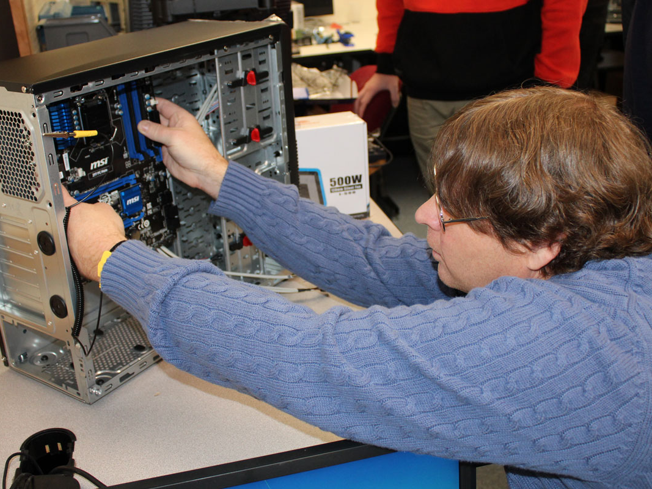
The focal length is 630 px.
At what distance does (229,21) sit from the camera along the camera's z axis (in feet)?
4.51

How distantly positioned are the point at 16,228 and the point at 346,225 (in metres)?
0.56

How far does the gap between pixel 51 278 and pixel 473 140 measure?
696 mm

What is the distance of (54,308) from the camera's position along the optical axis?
40.7 inches

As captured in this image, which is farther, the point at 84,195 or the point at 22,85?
the point at 84,195

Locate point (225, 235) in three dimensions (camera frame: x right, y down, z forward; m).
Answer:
(-0.22, -0.02, 1.35)

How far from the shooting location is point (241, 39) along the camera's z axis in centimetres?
122

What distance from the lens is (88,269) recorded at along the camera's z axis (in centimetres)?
96

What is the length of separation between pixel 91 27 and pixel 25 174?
1.13 m

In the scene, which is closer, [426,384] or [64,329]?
[426,384]

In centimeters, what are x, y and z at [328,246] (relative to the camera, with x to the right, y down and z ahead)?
(0, 0, 115)

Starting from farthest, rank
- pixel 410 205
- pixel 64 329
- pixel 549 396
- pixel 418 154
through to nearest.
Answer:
pixel 410 205
pixel 418 154
pixel 64 329
pixel 549 396

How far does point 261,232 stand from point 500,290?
1.77 feet

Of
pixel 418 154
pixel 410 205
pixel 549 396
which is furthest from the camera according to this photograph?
pixel 410 205

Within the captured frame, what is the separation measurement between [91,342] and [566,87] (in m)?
1.62

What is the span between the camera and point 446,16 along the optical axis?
1.93 meters

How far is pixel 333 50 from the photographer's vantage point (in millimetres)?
3695

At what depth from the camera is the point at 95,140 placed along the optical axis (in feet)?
3.48

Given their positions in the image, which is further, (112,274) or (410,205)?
(410,205)

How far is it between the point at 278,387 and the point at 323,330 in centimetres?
9

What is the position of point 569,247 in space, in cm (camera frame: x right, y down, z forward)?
(31, 0, 80)

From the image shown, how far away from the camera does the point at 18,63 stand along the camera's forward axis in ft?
3.37

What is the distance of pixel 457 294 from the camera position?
3.72ft
